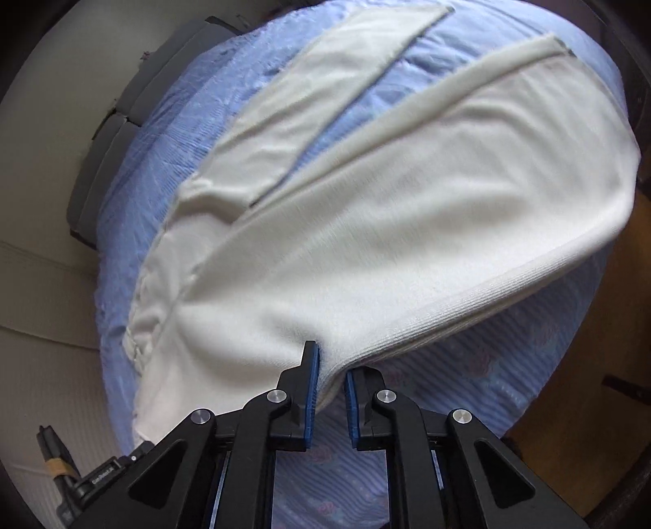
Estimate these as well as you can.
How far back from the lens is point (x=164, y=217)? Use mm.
415mm

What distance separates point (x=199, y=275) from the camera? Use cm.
25.1cm

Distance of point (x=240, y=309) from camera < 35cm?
Yes

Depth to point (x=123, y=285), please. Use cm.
49.5cm

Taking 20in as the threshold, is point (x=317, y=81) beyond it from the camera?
No

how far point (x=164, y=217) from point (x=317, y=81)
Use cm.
38.0cm

